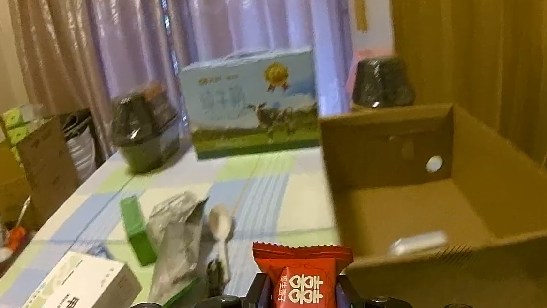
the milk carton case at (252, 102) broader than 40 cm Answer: no
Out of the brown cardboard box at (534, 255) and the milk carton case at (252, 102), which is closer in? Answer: brown cardboard box
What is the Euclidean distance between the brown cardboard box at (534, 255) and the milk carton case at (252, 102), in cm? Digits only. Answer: 59.9
